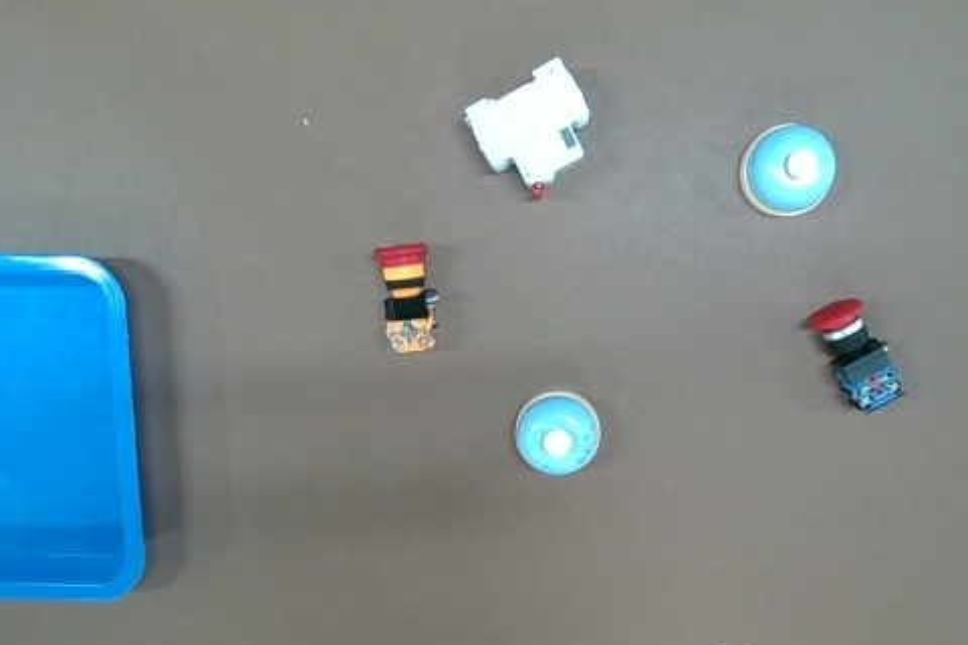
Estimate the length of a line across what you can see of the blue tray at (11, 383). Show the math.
True size: about 26.2 cm
Opposite edges: (16, 256), (16, 597)
Size in pixels = 597 - 256 = 341 px
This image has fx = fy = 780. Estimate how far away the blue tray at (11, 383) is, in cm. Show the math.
Distance from the camera = focal length * true size / size in pixels = 780 * 26.2 / 341 = 59.9 cm
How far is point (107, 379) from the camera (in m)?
0.597
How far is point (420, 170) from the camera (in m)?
0.569
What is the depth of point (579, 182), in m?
0.567
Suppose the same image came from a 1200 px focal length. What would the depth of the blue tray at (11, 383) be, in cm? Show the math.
Distance from the camera = focal length * true size / size in pixels = 1200 * 26.2 / 341 = 92.2 cm
